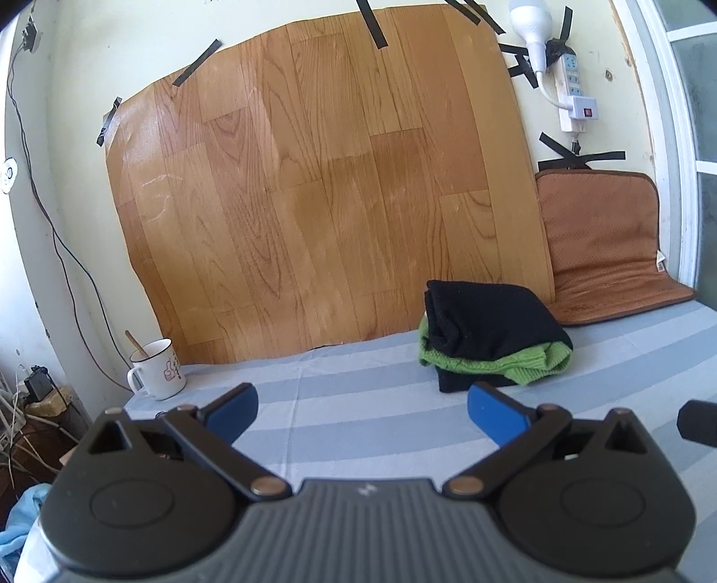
**Question:** Which of the surface at column 287, row 163 and the surface at column 432, row 329 is at the front, depth-wise? Tell me briefly.
**Answer:** Should be the surface at column 432, row 329.

**Question:** Which of the surface at column 359, row 245 and the surface at column 255, row 446 is at the front, depth-wise? Tell me briefly.
**Answer:** Should be the surface at column 255, row 446.

**Question:** Which of the surface at column 461, row 570 and the surface at column 371, row 47 is at the front, depth-wise? Tell me briefly.
**Answer:** Should be the surface at column 461, row 570.

**Question:** How far does the camera sit from the surface at column 445, row 362? A rough figure will do. Tell me briefly.
**Answer:** Looks like 377 mm.

**Question:** What's the straight distance from the surface at column 371, row 47 over to the surface at column 287, row 163? A rough figure will do. Tell me briefly.
**Answer:** ~239 mm

**Question:** How far apart are the surface at column 461, row 570 and the surface at column 432, row 329 in real space, point to point? A rough figure will do. Tell me briefly.
**Answer:** My estimate is 362 mm.

**Question:** Could you work out the distance between the surface at column 255, row 446 and the surface at column 359, row 245? A rough figure will do. Tell me briefly.
**Answer:** Estimated: 343 mm.

